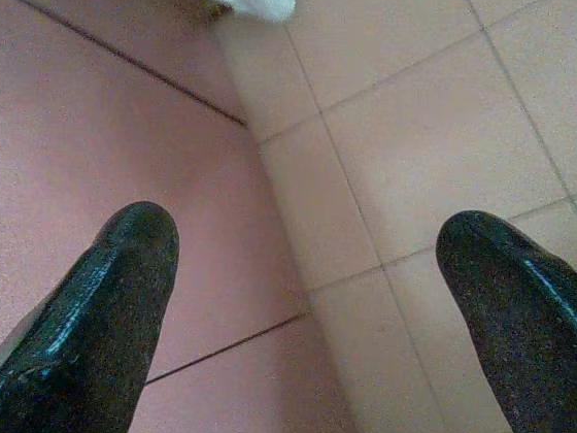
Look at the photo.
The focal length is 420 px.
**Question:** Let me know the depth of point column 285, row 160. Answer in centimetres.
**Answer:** Its depth is about 84.6 centimetres.

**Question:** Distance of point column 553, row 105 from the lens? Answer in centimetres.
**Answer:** That's 64.4 centimetres.

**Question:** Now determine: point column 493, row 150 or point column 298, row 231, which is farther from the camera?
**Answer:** Point column 298, row 231 sits farther back.

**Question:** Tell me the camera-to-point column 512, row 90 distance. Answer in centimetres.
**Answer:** Depth: 66.9 centimetres.

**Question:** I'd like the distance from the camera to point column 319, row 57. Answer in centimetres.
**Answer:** The camera is 82.1 centimetres from point column 319, row 57.

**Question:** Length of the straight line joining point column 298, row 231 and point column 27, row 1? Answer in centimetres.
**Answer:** About 55.6 centimetres.

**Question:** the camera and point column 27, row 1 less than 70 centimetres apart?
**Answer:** Yes

